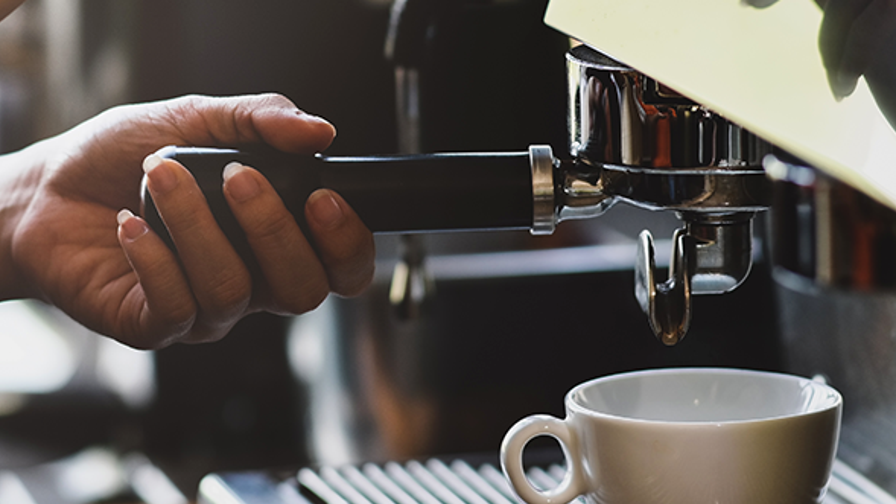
The direct distance between the white ceramic cup at pixel 691,474 and the black portafilter handle at pixel 371,189 works out to 13.7 cm.
The span of the black portafilter handle at pixel 371,189 along its longest direction is 12.6 cm.
The estimated depth of the white ceramic cup from the camera is 76.3 cm.
